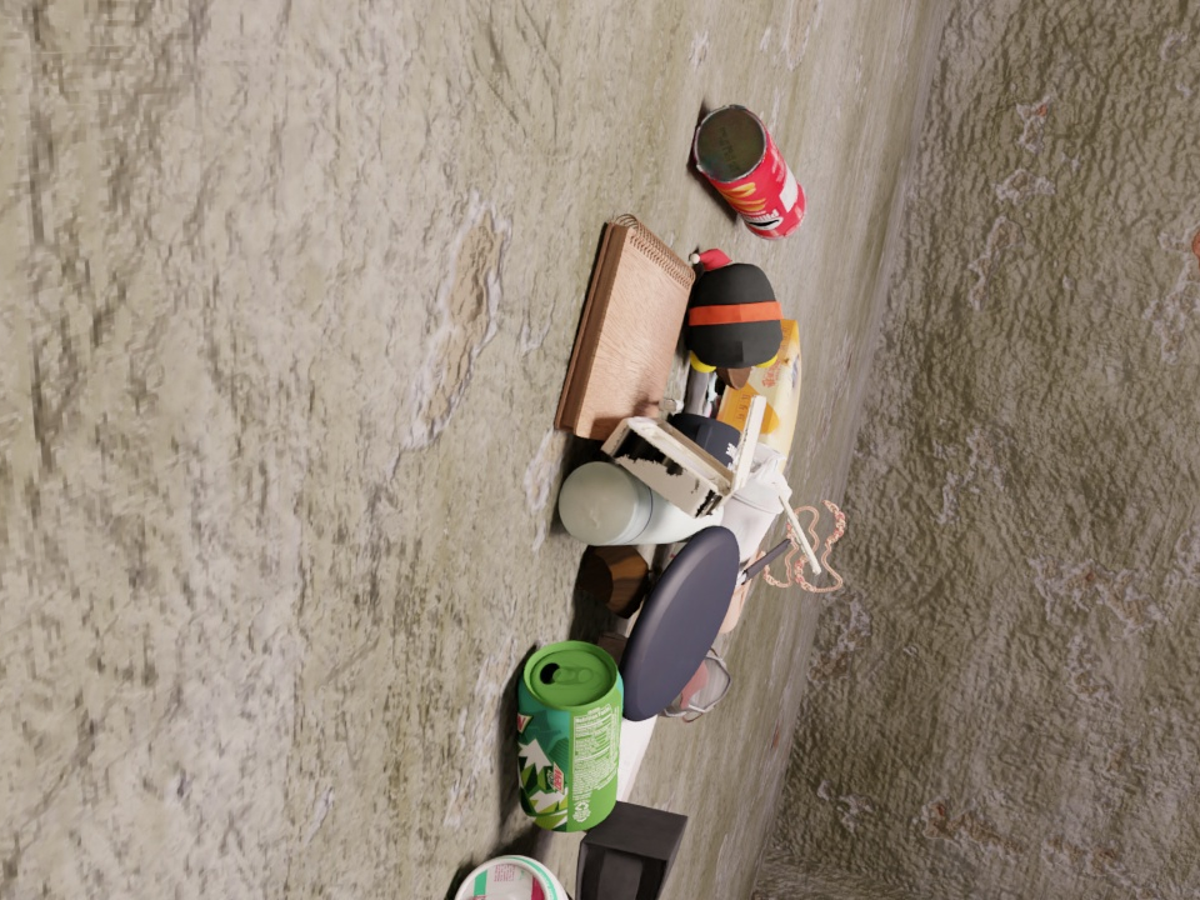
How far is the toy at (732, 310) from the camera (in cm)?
111.7
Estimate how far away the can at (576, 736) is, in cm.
92.8
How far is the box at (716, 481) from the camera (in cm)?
91.3
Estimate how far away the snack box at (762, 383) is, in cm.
136.7
